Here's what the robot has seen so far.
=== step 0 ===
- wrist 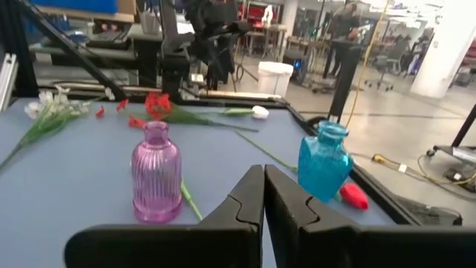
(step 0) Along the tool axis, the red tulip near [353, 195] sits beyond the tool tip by 234 millimetres.
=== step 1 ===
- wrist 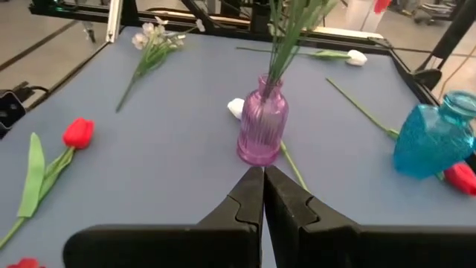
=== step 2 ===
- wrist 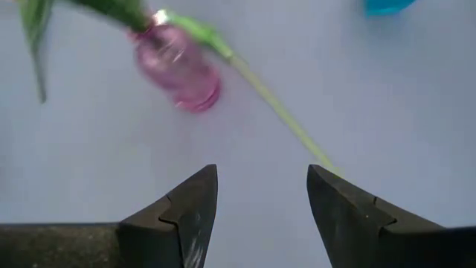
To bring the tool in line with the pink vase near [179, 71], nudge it left.
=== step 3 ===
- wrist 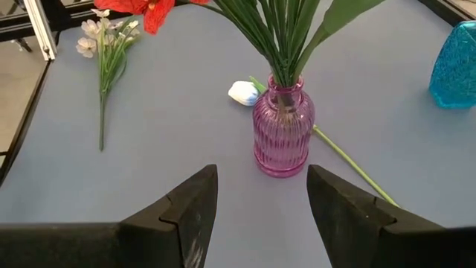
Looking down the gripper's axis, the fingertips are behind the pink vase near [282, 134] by 113 millimetres.
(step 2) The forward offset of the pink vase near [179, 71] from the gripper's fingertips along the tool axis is 136 millimetres.
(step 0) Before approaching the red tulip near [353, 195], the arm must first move 170 millimetres to the right and 172 millimetres down.
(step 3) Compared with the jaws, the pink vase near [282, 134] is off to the right.
